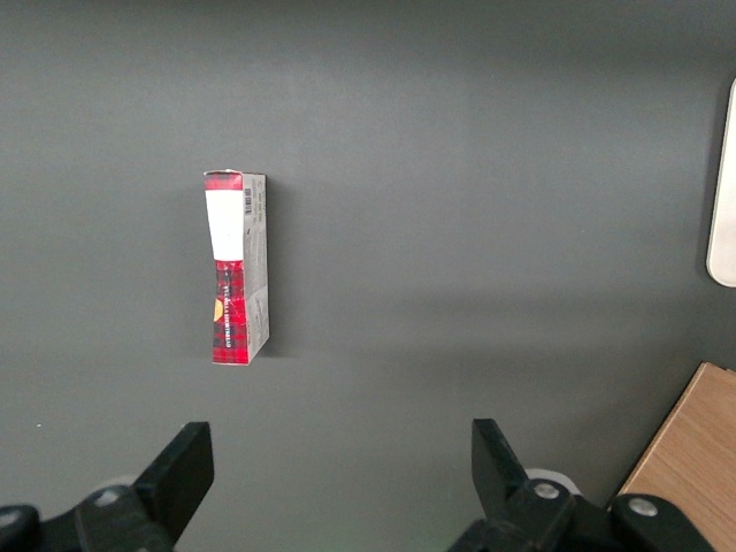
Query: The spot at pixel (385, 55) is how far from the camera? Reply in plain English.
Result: Roughly 49.9 cm from the viewpoint.
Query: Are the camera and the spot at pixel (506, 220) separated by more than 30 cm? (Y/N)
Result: Y.
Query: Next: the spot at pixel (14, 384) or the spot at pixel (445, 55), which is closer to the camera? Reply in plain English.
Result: That would be the spot at pixel (445, 55).
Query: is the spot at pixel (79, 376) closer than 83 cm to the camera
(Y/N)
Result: Y.
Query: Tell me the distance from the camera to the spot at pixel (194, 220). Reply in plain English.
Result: About 53.7 cm from the camera.
